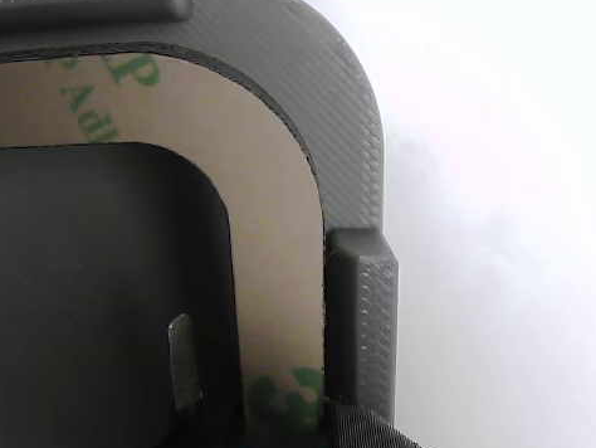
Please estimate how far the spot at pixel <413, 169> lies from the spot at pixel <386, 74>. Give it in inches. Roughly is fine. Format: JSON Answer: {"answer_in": 1}
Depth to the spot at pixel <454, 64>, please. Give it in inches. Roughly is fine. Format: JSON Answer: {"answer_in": 8}
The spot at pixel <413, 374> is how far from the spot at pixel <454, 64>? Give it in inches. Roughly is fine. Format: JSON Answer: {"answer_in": 3}
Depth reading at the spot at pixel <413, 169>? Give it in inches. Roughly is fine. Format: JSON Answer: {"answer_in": 8}
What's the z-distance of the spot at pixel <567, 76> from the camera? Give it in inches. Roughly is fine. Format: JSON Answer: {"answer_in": 8}
